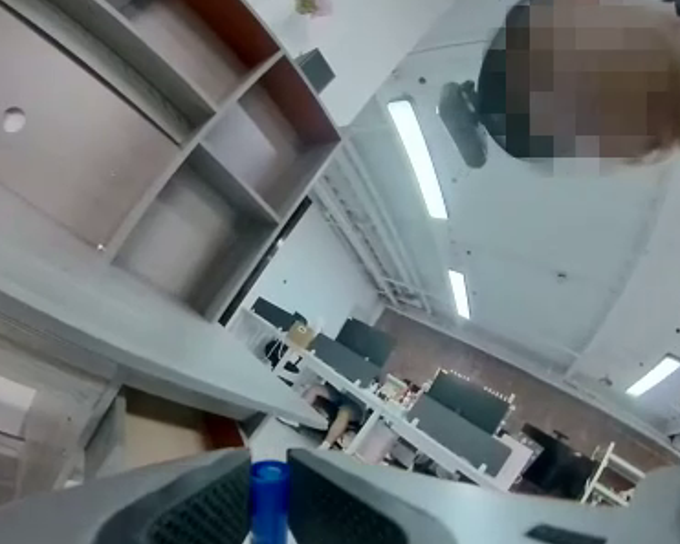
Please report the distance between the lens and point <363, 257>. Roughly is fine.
About 510 cm
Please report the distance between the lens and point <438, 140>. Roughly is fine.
About 244 cm
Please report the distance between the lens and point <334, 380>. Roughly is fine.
About 252 cm
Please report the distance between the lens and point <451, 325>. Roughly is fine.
About 549 cm
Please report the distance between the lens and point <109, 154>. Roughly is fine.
About 42 cm
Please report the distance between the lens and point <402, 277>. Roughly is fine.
About 521 cm
